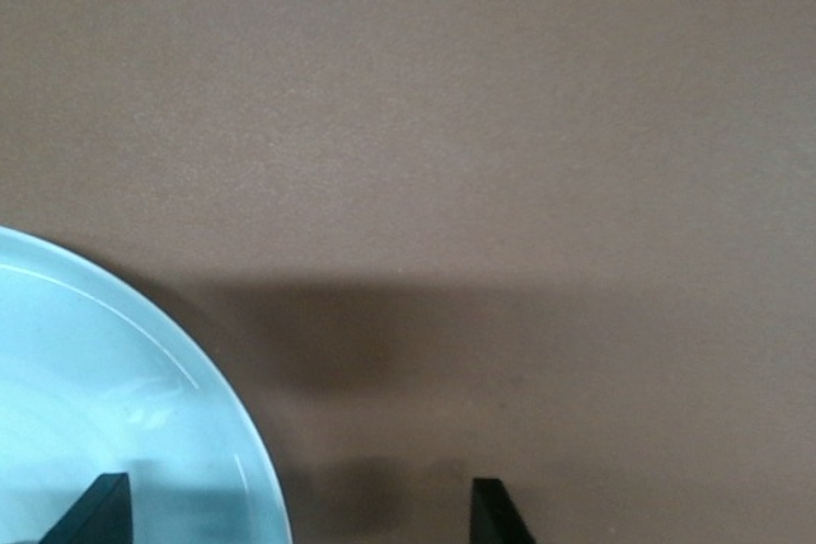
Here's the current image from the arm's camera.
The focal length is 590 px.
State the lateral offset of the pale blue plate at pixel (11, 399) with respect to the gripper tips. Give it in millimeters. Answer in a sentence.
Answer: To line the gripper up with the pale blue plate at pixel (11, 399), it needs to move 78 millimeters left.
